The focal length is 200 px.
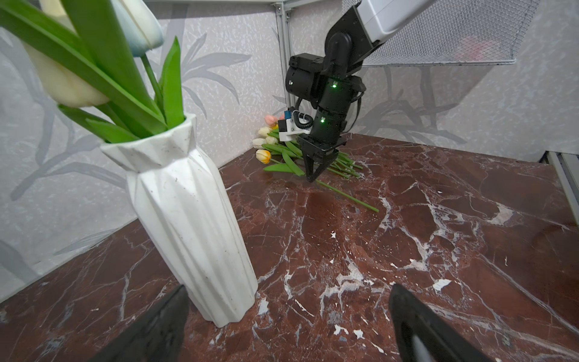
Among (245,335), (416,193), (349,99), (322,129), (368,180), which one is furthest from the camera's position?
(368,180)

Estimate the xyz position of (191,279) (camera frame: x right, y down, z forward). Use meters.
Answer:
(-0.097, 0.093, 0.203)

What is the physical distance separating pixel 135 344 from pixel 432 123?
729 mm

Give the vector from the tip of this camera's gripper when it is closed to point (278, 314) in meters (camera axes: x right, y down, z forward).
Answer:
(-0.013, 0.116, 0.175)

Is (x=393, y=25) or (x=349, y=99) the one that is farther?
(x=349, y=99)

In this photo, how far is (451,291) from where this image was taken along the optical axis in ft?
0.873

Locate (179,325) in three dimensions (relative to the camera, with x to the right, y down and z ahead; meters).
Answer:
(-0.047, 0.059, 0.088)

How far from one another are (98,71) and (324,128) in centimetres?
32.2

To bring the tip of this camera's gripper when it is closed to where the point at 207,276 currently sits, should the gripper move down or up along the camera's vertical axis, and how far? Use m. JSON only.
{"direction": "down", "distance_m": 0.040}

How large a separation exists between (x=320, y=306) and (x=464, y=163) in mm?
469

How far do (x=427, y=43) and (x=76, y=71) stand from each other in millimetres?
651

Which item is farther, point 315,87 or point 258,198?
point 258,198

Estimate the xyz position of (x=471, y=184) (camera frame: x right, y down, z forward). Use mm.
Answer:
(380, 7, 420)

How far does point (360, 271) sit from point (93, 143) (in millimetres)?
551

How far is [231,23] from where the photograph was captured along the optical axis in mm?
575

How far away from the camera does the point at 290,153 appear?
59.1 cm

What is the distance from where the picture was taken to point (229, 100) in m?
0.632

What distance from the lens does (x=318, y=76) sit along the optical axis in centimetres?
36.3

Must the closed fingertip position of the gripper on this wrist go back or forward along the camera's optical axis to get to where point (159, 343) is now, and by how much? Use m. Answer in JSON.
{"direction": "back", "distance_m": 0.018}

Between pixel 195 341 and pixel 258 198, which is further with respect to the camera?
pixel 258 198

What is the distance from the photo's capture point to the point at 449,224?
34.9 cm

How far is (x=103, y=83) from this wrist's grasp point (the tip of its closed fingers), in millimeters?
142

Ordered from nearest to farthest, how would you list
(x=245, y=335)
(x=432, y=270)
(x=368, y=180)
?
(x=245, y=335)
(x=432, y=270)
(x=368, y=180)

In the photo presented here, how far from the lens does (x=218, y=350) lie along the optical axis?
0.246 metres

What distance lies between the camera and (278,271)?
31.9cm

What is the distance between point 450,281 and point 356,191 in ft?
0.703

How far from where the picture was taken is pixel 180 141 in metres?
0.153
